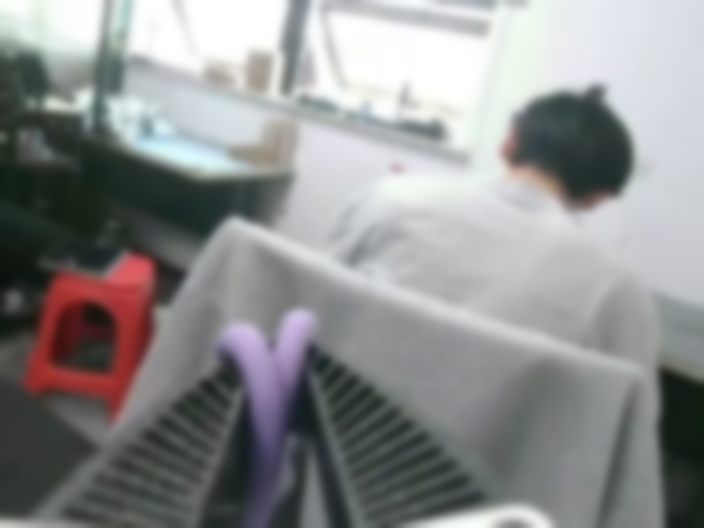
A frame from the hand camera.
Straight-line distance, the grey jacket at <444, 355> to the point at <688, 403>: 1.38 m.
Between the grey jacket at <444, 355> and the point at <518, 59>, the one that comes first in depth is the grey jacket at <444, 355>.
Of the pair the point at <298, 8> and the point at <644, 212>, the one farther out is the point at <298, 8>.
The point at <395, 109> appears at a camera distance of 2.58 m.
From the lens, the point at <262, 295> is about 0.64 m away.
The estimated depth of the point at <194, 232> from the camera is 2.60 m.
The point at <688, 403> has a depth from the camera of 1.67 m.
